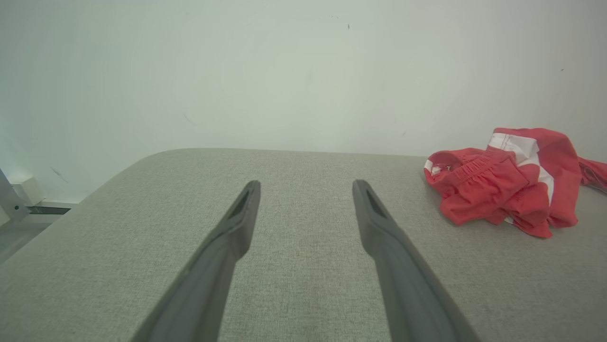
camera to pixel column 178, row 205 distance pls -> 0.308 m
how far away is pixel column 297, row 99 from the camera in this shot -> 0.598 m
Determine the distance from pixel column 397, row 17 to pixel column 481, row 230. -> 0.495 m
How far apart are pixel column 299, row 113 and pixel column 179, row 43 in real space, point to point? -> 0.334 m
